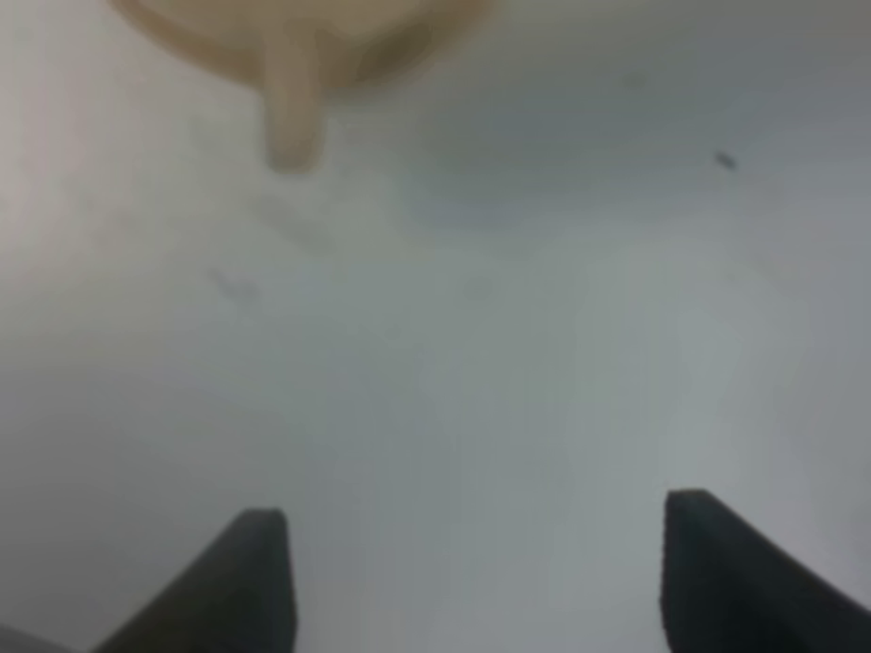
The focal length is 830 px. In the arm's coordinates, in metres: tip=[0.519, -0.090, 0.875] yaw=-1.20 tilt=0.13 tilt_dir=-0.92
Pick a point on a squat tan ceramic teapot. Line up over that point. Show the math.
Squat tan ceramic teapot: pixel (297, 48)
Spot straight below the gripper: (382, 284)
Gap right in the picture ~ -0.020 m
Gap up in the picture ~ 0.061 m
Picture right, in the arm's axes = (cos(yaw), sin(yaw)) = (cos(-1.20), sin(-1.20)) = (0.362, -0.932)
Picture up, in the arm's axes = (-sin(yaw), cos(yaw)) = (0.932, 0.362)
Move = gap right * picture right + gap up * picture up = -0.020 * (0.362, -0.932) + 0.061 * (0.932, 0.362) = (0.050, 0.041) m
New position = tip + move = (0.519, -0.090) + (0.050, 0.041) = (0.569, -0.049) m
Length of the move = sqrt(0.050**2 + 0.041**2) = 0.065 m
Lined up before the move (within 0.02 m)? 0.065 >= 0.02, so no
